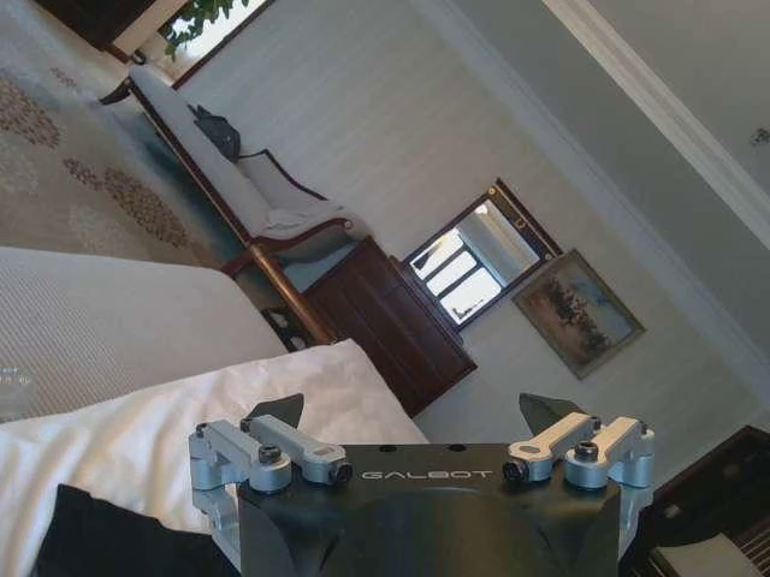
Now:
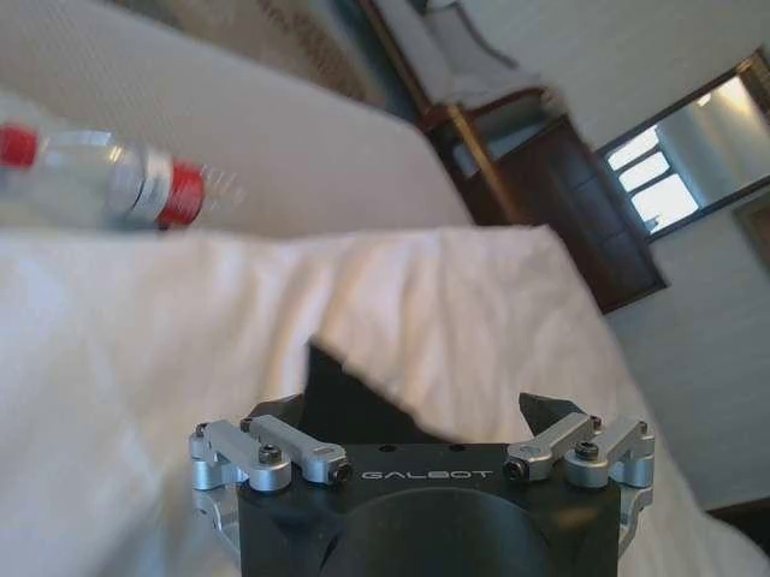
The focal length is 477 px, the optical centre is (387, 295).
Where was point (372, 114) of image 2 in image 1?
[174, 271]
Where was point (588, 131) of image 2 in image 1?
[393, 246]
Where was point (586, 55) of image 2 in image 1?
[379, 188]
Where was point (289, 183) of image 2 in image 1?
[82, 354]
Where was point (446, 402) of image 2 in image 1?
[195, 511]
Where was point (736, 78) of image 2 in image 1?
[489, 200]
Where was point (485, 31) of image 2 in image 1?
[294, 172]
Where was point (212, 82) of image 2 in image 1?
[2, 281]
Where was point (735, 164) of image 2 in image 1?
[505, 262]
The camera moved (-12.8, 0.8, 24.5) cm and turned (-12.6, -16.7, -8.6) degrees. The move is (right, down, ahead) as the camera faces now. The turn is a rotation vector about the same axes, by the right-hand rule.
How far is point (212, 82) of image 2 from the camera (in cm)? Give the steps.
Match in image 1: (2, 281)
Lens distortion: small
With the camera's turn undone = (2, 281) rotated by (12.6, 16.7, 8.6) degrees = (195, 143)
Disparity in y = 143 - 82 = 61 px
Pixels from centre = 143 - 295 = -152 px
Depth = (focal length · move down - pixels from centre · move ahead) / disparity = (477 · 0.8 - (-152) · 24.5) / 61 = (381.6 - (-3724)) / 61 = 4105.6 / 61 = 67.3 cm
